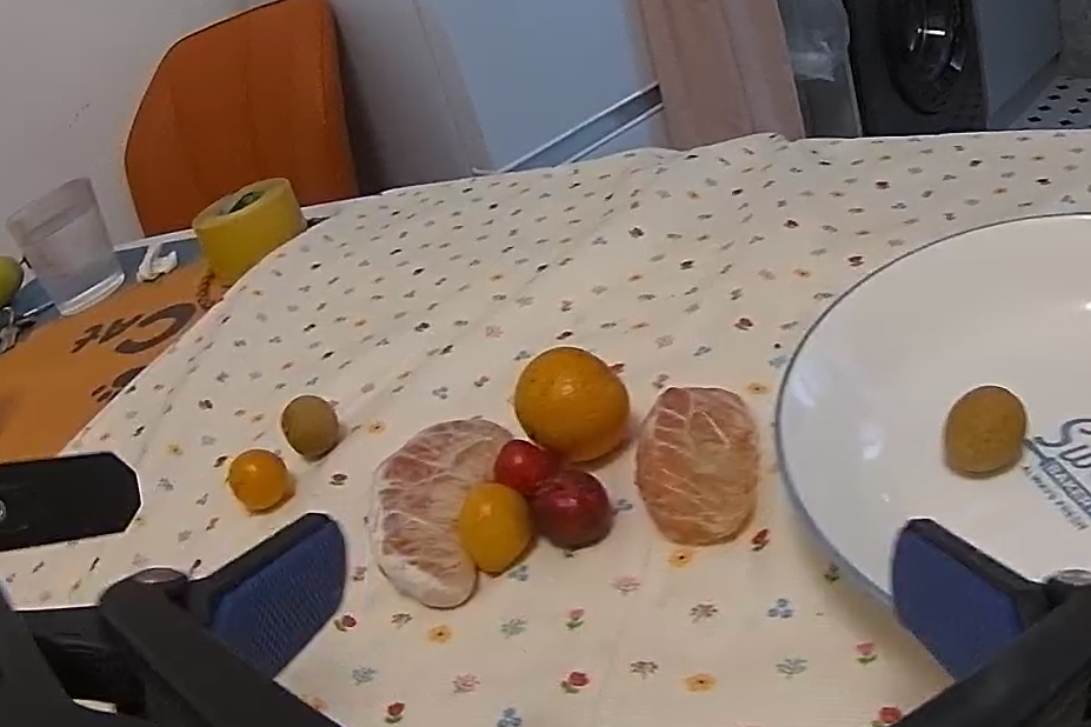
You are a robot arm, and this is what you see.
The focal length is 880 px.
An arm moving in from the image's right side grabs the first object it reaches horizontally. Which is it, the yellow tape roll or the orange citrus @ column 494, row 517? The orange citrus
Should I tell a person facing the camera to turn to their left from the yellow tape roll to find the orange citrus? Yes
If the camera were level and pointing due north, would the white plate @ column 1063, row 309 be toward the east or west? East
Suppose scene points in front of the lens get negative z values. Which object's z is the minimum of the two, the yellow tape roll or the orange citrus? The yellow tape roll
